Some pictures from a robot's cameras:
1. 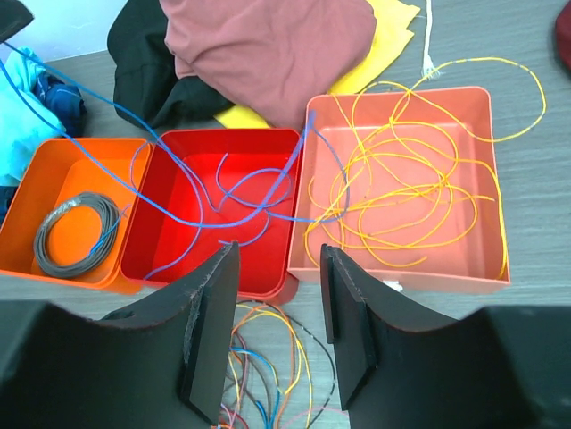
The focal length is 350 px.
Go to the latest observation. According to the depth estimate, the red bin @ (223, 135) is 41 centimetres from the camera.
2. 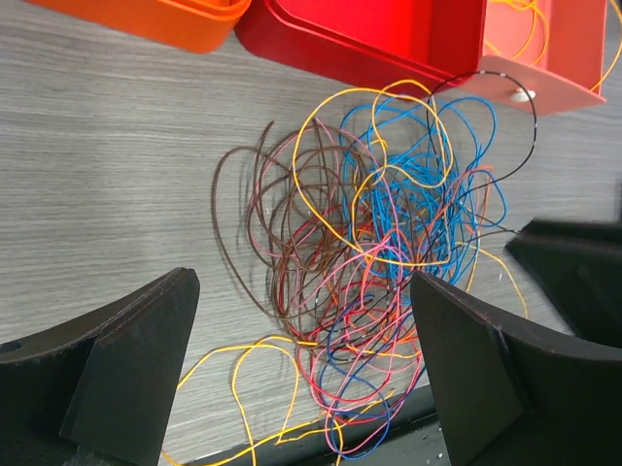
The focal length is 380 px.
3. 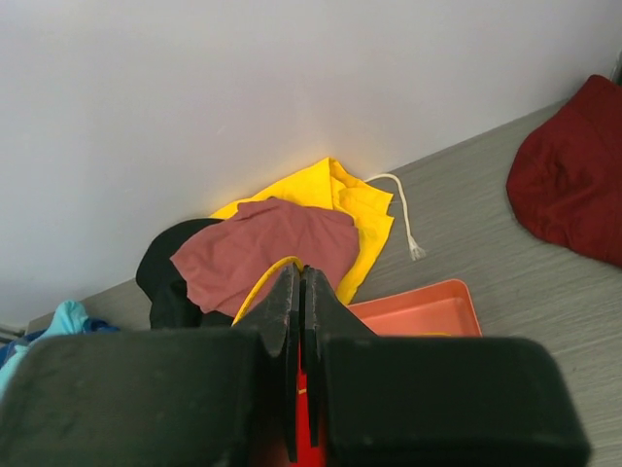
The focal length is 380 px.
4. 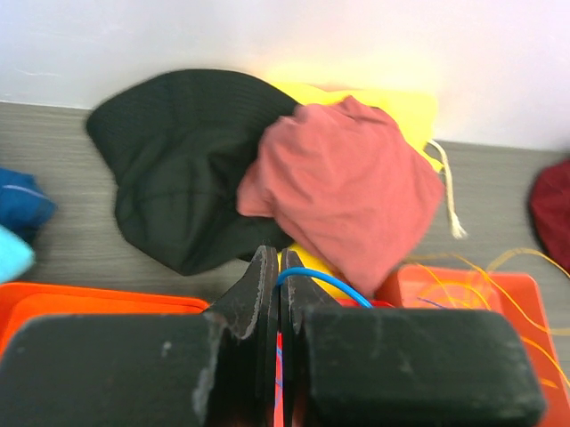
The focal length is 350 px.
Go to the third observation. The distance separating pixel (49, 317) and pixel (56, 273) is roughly 17 centimetres.
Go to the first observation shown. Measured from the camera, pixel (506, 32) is 43 centimetres away.
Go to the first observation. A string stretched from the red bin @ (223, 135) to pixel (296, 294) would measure 20 centimetres.
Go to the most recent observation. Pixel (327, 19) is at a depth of 33 centimetres.
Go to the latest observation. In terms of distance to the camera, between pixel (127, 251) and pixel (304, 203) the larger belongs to pixel (127, 251).
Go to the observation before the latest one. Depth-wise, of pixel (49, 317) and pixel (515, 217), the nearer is pixel (515, 217).
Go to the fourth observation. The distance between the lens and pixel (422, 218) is 39 centimetres.
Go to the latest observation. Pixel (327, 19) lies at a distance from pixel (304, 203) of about 18 centimetres.
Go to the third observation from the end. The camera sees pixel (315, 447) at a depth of 32 centimetres.
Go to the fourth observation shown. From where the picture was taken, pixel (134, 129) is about 35 centimetres away.
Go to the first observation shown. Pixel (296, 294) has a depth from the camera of 37 centimetres.
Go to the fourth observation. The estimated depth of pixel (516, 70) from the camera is 41 centimetres.
